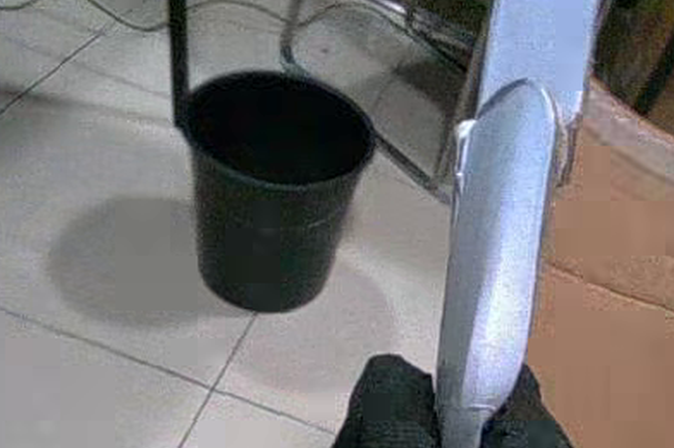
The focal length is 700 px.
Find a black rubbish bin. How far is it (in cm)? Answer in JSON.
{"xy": [281, 227], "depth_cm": 86.8}
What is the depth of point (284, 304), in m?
1.001
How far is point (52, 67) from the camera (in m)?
1.244
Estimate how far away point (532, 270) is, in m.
0.085
